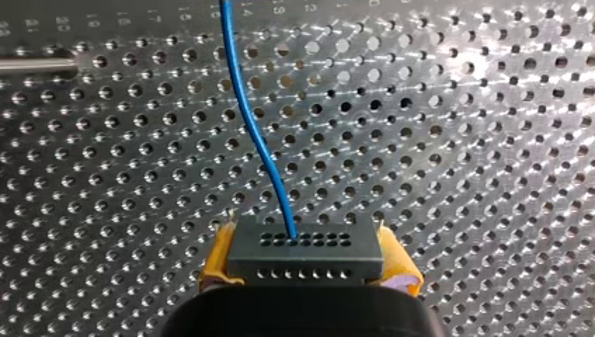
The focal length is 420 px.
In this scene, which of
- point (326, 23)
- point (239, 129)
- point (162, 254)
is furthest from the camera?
point (162, 254)

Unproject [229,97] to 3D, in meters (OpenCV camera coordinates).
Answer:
(-0.047, -0.056, 0.285)

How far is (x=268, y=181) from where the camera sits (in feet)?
0.989

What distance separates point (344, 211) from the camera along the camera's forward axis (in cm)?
30.7

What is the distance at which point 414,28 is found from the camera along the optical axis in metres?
0.270

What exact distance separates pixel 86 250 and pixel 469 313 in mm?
296

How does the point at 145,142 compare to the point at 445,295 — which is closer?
the point at 145,142

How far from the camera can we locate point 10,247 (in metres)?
0.319

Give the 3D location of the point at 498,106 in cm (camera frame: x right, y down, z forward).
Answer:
(13.3, -5.0, 28.3)

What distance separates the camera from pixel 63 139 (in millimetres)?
295

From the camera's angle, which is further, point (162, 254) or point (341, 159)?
point (162, 254)

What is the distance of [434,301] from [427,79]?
16.8 cm

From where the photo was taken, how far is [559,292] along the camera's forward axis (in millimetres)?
323

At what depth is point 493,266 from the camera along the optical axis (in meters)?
0.318

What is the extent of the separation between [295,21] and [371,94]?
0.068 metres

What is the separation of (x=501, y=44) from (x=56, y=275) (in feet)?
1.174

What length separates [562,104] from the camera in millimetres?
283
